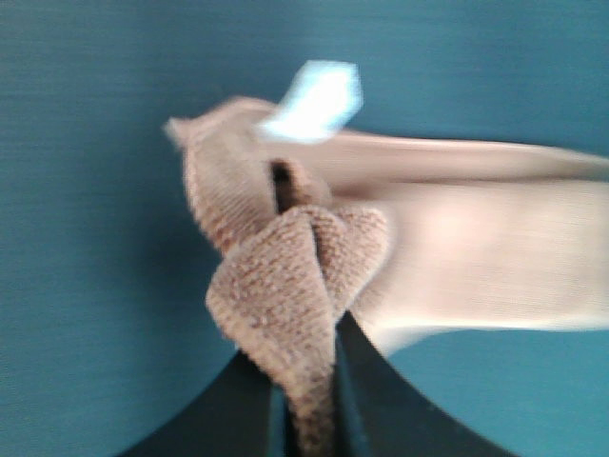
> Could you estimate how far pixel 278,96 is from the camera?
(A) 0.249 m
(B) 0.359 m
A
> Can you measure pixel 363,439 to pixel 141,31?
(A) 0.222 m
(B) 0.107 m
A
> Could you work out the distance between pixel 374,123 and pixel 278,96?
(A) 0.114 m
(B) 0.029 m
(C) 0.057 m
C
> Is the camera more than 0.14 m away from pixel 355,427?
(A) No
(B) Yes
A
